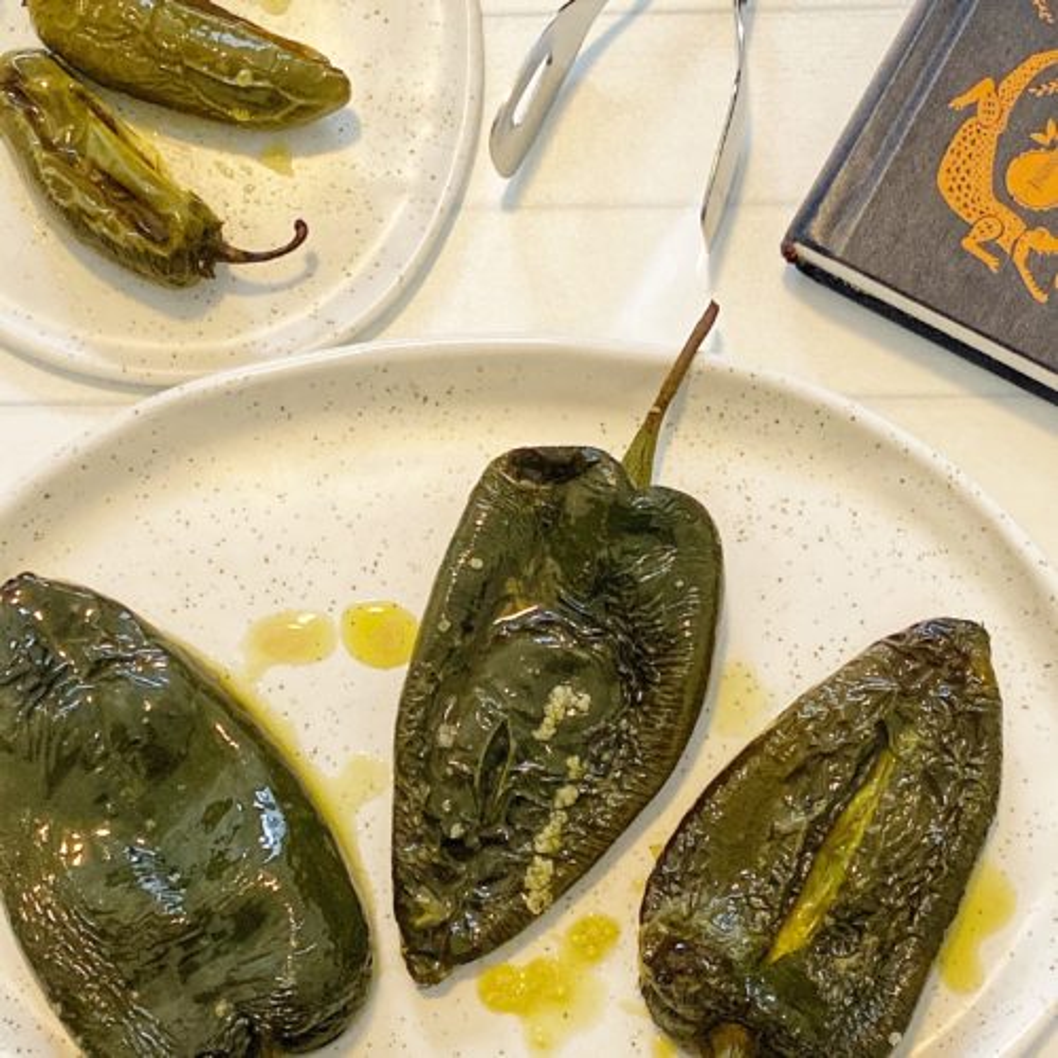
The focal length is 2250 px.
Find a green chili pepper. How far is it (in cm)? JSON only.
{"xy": [546, 686], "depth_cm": 49.0}
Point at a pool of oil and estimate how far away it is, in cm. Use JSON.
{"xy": [288, 642], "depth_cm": 51.1}
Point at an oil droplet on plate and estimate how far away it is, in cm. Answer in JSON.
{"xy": [976, 927], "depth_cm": 49.7}
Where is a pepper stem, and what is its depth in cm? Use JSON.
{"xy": [661, 405], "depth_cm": 51.0}
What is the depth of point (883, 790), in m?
0.48
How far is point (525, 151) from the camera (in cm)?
55.2
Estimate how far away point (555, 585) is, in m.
0.50
